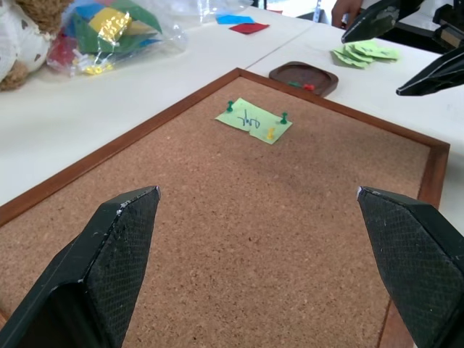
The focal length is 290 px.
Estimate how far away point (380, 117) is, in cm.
37.3
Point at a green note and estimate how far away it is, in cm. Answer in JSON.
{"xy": [247, 117], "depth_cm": 34.1}
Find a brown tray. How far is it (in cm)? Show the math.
Position in the image: (300, 72)
Edge pixels: (278, 67), (335, 88)
Apparent size = √((335 − 278)² + (88 − 67)²) = 61 px
True size ≈ 9.0 cm
Depth = focal length × true size ÷ apparent size = 290 × 9.0 ÷ 61 = 42.8 cm
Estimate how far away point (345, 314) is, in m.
0.19
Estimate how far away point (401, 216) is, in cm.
7.8
